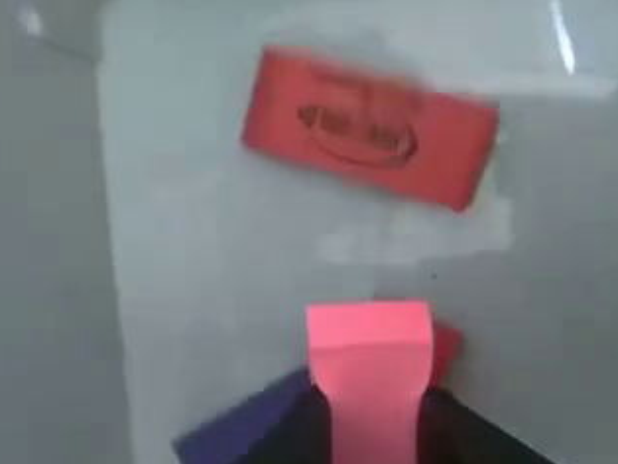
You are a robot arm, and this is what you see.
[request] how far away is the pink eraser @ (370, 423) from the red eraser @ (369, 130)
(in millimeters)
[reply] Approximately 57 mm
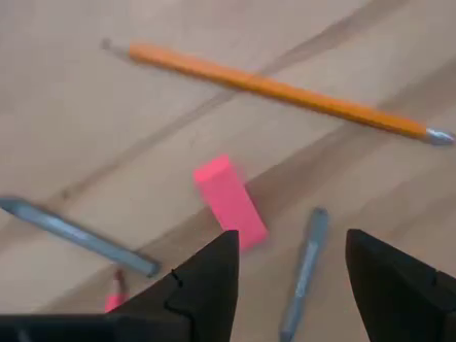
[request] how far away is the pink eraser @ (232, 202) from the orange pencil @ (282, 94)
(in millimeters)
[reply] Approximately 64 mm
